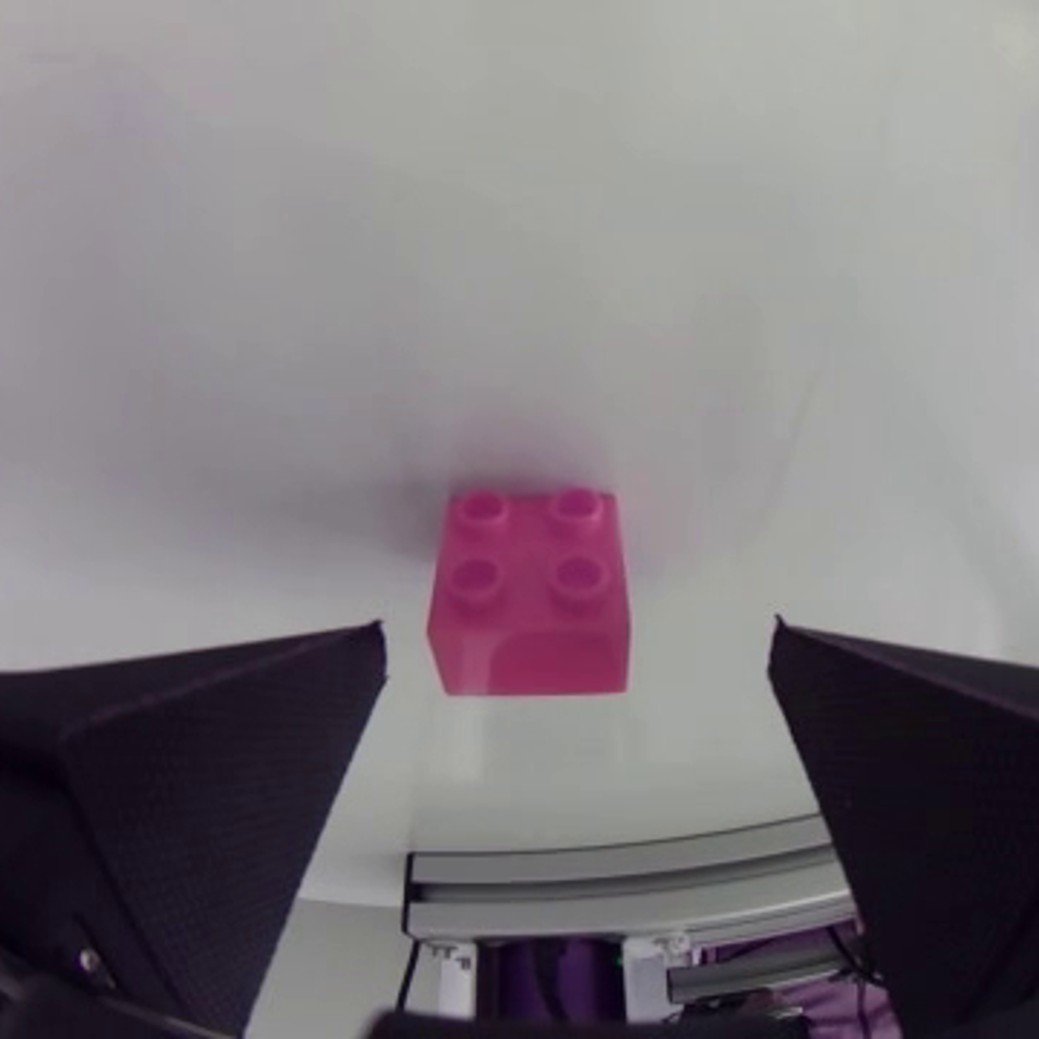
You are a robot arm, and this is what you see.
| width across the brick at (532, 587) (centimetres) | 3 |
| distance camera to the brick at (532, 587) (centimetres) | 10 |
